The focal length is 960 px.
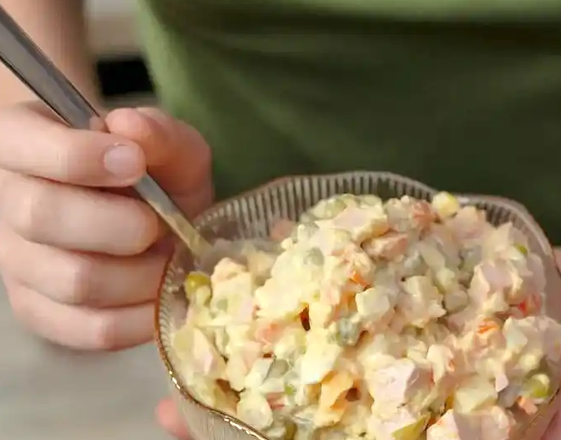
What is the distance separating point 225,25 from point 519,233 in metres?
0.22

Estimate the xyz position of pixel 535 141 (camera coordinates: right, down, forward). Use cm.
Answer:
(16, -5, 61)

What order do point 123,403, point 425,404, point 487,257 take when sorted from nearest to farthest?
point 425,404 → point 487,257 → point 123,403

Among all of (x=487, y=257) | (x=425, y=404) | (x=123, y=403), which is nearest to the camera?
(x=425, y=404)

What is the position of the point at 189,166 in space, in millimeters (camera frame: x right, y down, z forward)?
(-52, -30, 547)

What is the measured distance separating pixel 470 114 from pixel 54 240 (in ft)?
0.89

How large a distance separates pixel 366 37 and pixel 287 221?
13cm

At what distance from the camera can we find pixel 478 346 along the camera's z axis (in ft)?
1.50

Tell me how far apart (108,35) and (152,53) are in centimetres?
46

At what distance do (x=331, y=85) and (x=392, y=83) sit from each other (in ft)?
0.13

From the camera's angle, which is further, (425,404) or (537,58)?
(537,58)

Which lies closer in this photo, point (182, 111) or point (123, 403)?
point (182, 111)

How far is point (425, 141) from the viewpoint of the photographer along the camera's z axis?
24.8 inches

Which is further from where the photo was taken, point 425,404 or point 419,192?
point 419,192

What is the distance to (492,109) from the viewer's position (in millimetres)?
604

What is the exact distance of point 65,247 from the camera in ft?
1.71

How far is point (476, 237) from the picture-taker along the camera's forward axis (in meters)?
0.53

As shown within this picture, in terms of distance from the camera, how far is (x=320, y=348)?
0.44 m

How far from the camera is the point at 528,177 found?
0.62 m

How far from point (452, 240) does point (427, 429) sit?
123mm

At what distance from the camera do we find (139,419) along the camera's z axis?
810 mm

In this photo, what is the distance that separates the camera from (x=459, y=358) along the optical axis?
449 mm

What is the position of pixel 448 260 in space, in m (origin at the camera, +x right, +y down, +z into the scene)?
(0.09, 0.02, 0.50)
